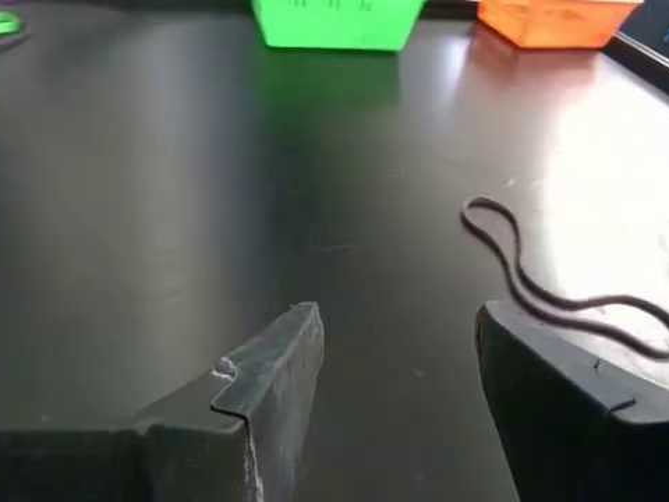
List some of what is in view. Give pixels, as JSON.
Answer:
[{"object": "dark band", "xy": [569, 303]}]

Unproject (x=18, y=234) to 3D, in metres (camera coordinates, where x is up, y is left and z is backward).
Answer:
(0.007, 0.144, -0.216)

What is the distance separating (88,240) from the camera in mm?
217

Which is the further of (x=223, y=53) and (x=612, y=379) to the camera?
(x=223, y=53)

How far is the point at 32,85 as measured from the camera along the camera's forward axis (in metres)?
0.313

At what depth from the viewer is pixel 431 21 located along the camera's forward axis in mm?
516

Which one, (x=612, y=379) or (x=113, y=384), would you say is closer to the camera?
(x=612, y=379)

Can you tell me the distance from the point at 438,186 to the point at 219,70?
20.1 cm

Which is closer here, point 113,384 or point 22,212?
point 113,384

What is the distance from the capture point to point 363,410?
17.0 centimetres

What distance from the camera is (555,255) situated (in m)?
0.245

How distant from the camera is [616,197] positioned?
29.5cm

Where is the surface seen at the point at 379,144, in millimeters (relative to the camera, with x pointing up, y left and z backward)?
(73, -31, -308)

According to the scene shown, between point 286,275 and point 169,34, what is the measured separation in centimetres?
29.7

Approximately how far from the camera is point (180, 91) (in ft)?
1.078

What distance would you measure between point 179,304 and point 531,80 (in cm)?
39.1

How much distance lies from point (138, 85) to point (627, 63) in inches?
20.01

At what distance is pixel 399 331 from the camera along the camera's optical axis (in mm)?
198
